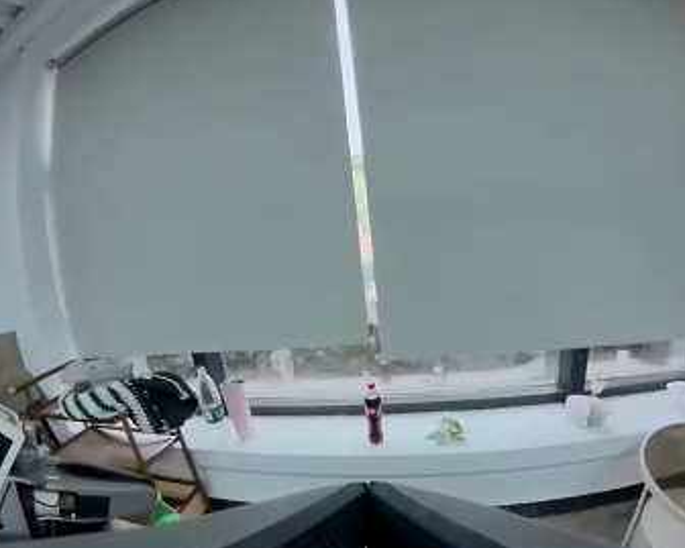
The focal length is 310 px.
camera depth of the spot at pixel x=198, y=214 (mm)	1247
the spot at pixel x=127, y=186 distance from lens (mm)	1319
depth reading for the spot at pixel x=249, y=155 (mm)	1184
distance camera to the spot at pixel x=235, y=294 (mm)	1239
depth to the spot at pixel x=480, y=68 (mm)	994
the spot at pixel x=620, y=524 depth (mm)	664
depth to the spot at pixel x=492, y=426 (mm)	1005
